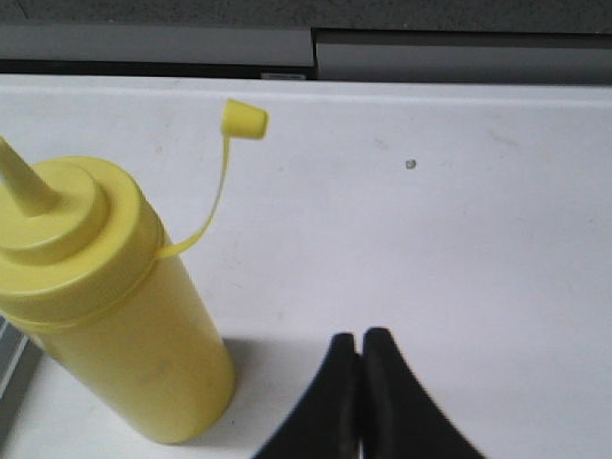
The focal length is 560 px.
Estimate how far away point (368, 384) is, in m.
0.091
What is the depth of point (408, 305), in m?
0.353
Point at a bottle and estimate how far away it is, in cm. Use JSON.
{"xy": [92, 282], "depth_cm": 18.3}
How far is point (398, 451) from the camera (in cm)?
7.2
